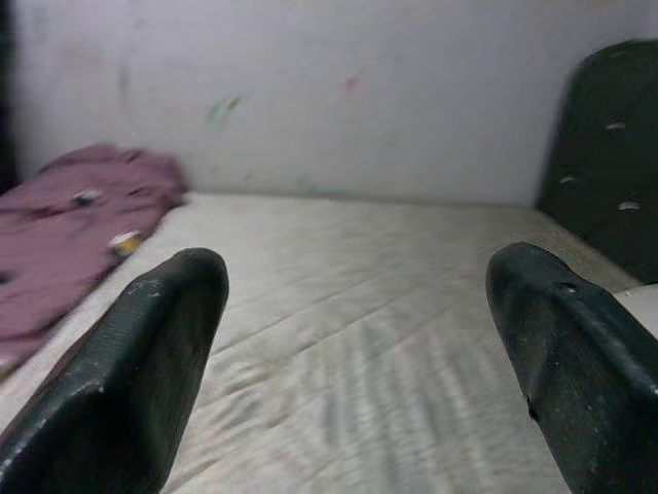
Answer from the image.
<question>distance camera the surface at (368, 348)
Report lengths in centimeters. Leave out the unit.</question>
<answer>73.0</answer>
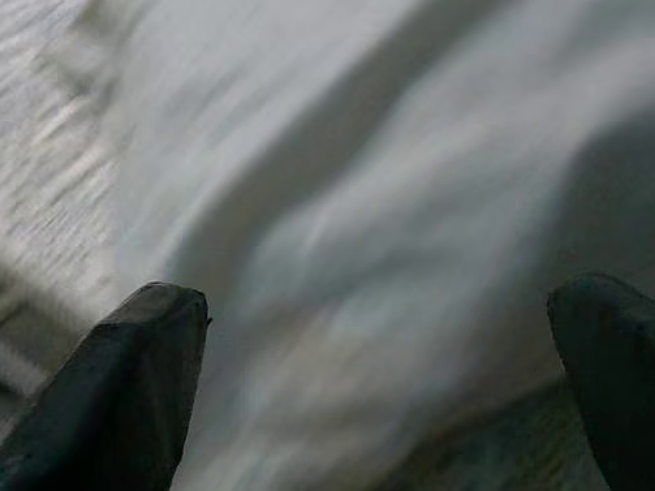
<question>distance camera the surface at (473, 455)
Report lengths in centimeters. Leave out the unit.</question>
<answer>22.2</answer>
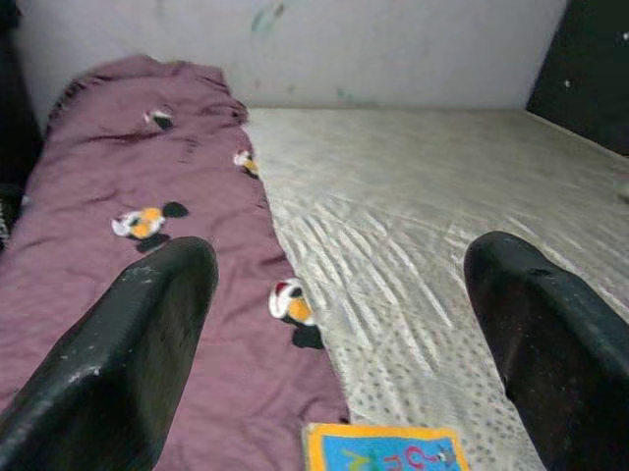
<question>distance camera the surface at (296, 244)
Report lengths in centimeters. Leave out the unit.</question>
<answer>72.4</answer>
